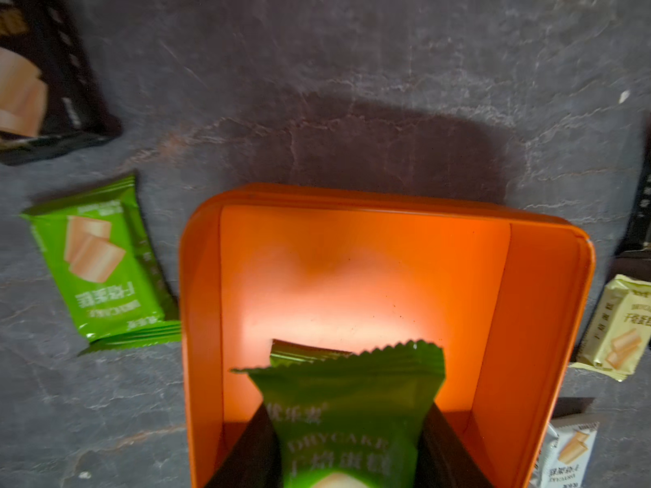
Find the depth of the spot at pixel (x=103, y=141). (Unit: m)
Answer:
About 0.144 metres.
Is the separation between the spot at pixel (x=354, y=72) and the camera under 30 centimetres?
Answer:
Yes.
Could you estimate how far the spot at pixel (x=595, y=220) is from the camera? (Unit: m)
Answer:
About 0.178 metres.
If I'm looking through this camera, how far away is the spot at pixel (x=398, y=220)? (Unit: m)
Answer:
About 0.167 metres.
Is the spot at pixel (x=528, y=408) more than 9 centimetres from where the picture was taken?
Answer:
Yes.
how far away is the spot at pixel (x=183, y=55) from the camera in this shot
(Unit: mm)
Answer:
About 140 millimetres.
